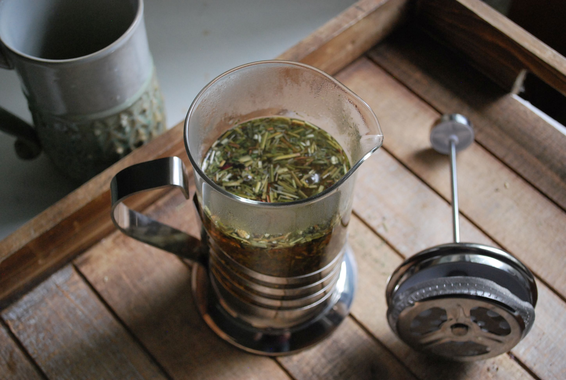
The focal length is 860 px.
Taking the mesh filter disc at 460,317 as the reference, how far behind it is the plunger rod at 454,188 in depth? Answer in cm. about 6.6 cm
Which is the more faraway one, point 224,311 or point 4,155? point 4,155
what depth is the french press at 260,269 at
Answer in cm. about 38.3 cm
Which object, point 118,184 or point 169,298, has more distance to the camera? point 169,298
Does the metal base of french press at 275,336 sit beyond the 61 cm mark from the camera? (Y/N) N
